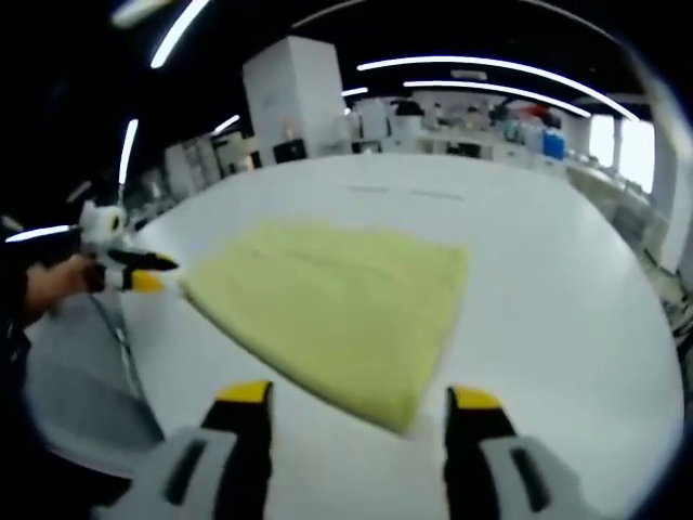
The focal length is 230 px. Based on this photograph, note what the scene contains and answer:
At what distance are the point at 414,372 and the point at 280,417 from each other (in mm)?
103

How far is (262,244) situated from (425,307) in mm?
280

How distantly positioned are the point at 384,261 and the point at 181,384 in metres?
0.262

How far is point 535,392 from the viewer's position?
11.4 centimetres

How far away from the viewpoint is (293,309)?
0.224 meters

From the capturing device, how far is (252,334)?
20.3cm

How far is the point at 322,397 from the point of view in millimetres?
148

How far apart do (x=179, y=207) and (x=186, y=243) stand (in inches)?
40.30

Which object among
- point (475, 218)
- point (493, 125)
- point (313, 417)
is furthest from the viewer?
point (493, 125)

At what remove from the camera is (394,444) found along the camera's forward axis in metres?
0.113

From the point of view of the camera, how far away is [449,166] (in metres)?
0.679

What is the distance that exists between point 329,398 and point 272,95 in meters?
3.302

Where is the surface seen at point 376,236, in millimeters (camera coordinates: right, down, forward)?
(29, -62, 317)

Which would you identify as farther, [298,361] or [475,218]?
[475,218]

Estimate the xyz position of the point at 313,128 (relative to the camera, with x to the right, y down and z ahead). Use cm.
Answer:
(-52.9, -192.3, 237.0)

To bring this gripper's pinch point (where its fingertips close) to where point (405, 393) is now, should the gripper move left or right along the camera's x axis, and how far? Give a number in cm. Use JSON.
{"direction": "right", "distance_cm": 2.3}

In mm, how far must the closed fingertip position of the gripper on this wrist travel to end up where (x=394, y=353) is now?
45

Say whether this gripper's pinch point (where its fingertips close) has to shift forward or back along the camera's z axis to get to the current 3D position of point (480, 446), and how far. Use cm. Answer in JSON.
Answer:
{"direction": "back", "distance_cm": 7.4}

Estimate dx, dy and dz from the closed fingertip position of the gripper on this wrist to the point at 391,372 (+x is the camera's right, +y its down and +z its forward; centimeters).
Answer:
(1.5, 1.2, 2.9)

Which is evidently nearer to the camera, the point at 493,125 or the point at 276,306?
the point at 276,306

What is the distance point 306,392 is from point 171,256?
0.511 metres

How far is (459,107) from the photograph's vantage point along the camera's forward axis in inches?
170.99

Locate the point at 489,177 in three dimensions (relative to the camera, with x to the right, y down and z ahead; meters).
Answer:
(0.411, -0.317, 0.556)

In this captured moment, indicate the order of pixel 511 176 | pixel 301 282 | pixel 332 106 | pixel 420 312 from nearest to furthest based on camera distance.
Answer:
pixel 420 312
pixel 301 282
pixel 511 176
pixel 332 106

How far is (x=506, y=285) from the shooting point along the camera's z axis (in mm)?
206

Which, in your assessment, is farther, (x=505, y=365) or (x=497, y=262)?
(x=497, y=262)

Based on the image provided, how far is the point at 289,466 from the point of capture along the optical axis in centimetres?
10.6
